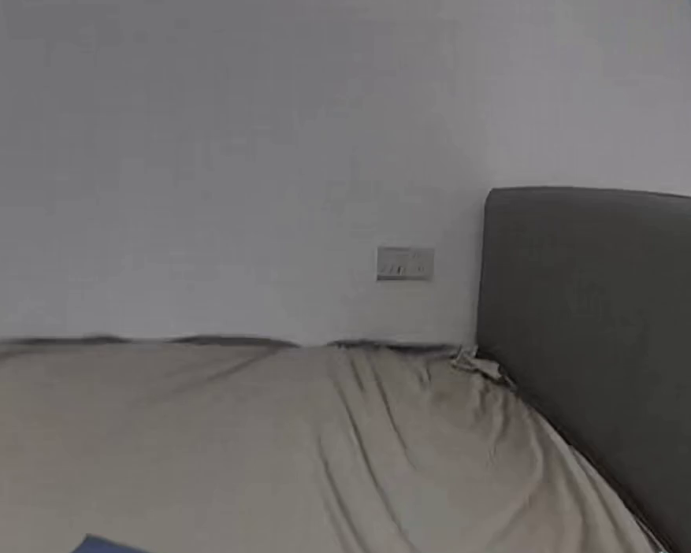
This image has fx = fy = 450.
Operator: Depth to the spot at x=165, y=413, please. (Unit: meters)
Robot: 0.8 m
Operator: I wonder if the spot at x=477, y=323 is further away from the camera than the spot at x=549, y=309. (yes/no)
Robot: yes
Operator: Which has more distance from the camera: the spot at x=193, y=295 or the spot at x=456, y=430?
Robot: the spot at x=193, y=295
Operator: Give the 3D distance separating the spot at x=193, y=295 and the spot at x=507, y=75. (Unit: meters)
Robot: 1.2 m
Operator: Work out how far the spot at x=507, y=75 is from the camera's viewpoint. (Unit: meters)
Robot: 1.4 m
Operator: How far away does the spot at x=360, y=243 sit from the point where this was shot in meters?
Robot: 1.4 m
